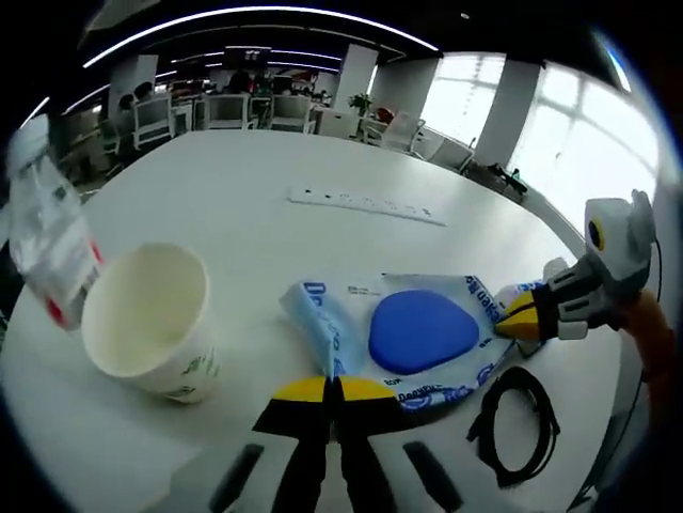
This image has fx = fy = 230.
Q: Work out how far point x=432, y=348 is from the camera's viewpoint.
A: Approx. 13.2 cm.
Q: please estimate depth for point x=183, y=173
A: Approx. 25.2 cm.
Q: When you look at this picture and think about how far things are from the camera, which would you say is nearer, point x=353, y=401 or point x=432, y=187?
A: Point x=353, y=401.
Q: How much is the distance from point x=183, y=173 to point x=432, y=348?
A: Approx. 37.1 cm.
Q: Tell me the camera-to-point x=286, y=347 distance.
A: Approx. 11.7 cm.
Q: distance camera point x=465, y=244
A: Approx. 26.7 cm.
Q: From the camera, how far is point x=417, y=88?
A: Approx. 304.7 cm.
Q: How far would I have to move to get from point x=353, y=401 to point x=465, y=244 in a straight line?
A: Approx. 26.4 cm.
